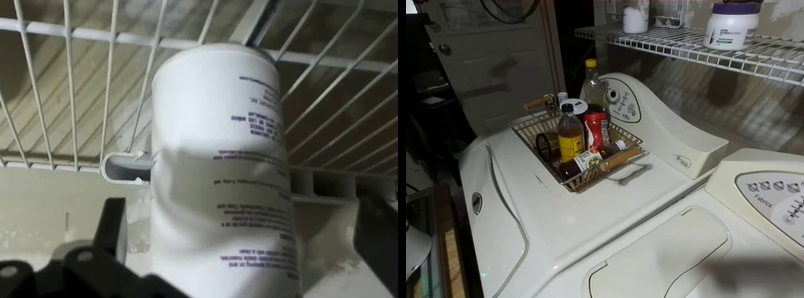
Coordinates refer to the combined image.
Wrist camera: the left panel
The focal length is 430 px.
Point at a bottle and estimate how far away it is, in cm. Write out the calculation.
Pixel: (222, 179)
Edges: (150, 184), (289, 174)
Apparent size = √((289 - 150)² + (184 - 174)²) = 139 px
Physical size ≈ 7.6 cm
Distance = focal length · physical size / apparent size = 430 · 7.6 / 139 = 23.5 cm
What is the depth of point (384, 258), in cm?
14.2
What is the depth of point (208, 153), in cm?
22.1
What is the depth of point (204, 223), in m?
0.209
